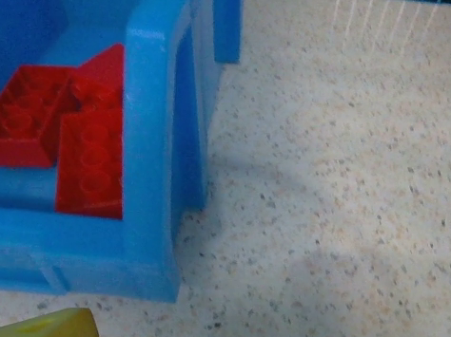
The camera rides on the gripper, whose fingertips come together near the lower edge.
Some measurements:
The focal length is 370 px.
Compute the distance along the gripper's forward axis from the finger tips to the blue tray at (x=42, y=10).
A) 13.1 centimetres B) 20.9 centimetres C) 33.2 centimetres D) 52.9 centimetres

B

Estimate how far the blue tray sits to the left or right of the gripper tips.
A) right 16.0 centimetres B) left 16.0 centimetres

B

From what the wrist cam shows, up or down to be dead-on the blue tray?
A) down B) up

B

